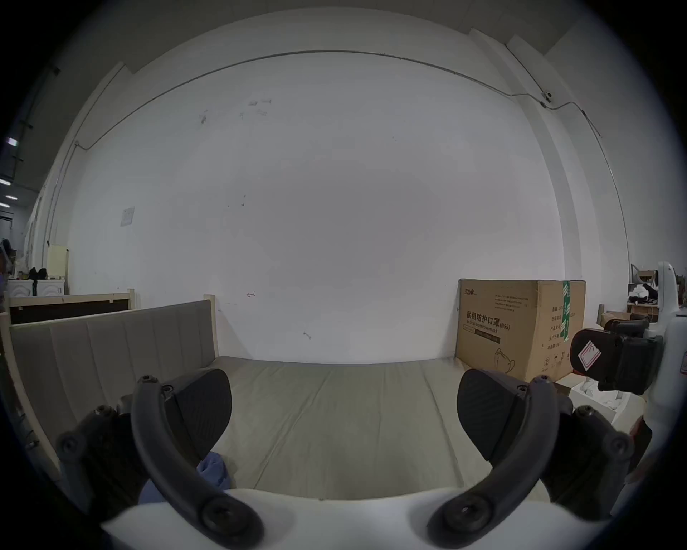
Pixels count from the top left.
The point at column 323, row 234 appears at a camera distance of 1133 mm.
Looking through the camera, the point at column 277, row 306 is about 1114 mm away.
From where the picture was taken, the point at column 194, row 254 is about 1093 mm away.
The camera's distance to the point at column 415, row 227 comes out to 1152 mm.
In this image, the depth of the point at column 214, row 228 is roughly 1103 mm.
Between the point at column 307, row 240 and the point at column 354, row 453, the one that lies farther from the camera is the point at column 307, row 240.
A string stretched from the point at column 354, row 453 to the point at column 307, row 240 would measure 1015 mm.
